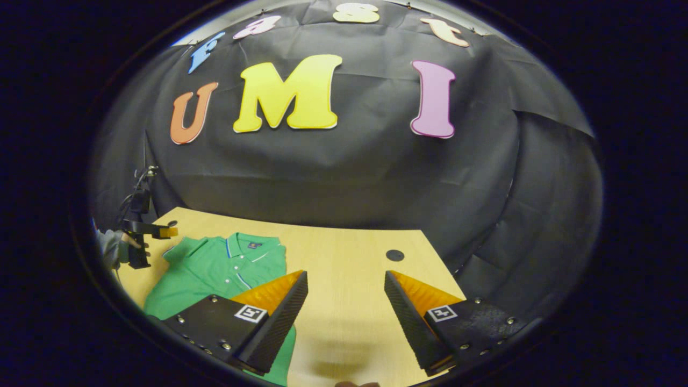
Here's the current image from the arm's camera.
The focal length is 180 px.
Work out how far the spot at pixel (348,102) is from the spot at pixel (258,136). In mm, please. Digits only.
301
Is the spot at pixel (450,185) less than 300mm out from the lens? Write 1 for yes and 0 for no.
0
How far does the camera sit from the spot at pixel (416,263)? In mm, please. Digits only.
410
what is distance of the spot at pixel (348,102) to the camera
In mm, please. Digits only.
430
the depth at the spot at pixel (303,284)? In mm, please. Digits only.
127
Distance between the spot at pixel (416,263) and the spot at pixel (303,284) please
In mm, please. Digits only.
384
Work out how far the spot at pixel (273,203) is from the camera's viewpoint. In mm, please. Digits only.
551
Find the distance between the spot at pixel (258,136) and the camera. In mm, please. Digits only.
464
